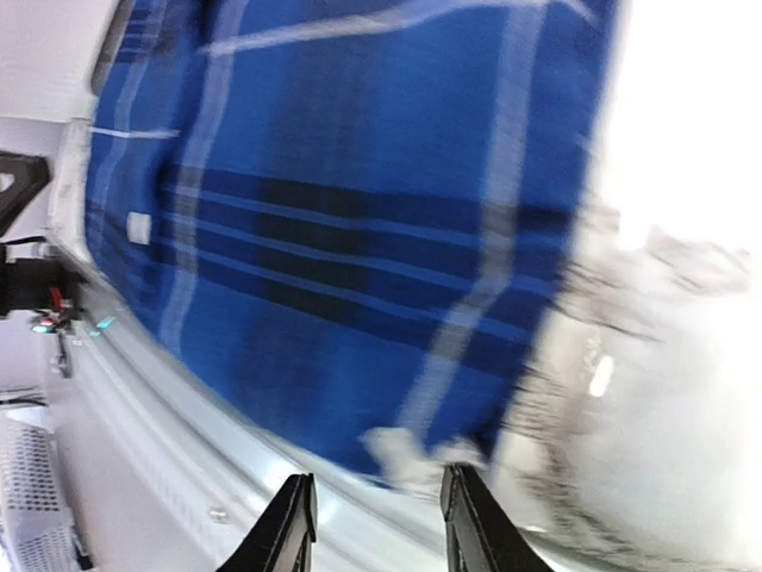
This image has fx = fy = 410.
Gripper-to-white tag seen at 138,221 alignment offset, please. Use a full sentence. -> Relative to where the gripper currently aims, the white tag seen at 138,221 lies 95 mm left and 46 mm up.
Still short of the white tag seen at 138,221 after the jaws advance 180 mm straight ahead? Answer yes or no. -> no
